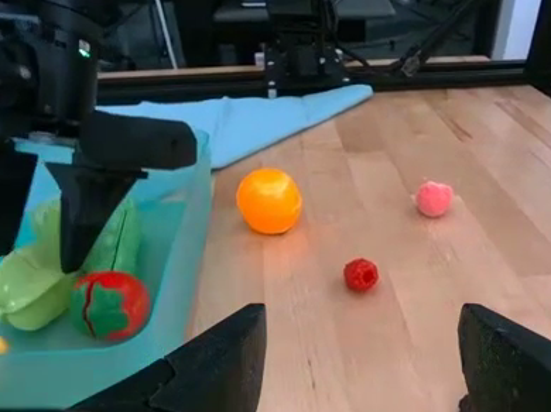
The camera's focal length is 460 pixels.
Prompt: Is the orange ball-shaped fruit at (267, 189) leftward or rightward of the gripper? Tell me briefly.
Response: Left!

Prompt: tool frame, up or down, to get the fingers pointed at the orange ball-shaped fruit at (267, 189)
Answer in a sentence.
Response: It's down.

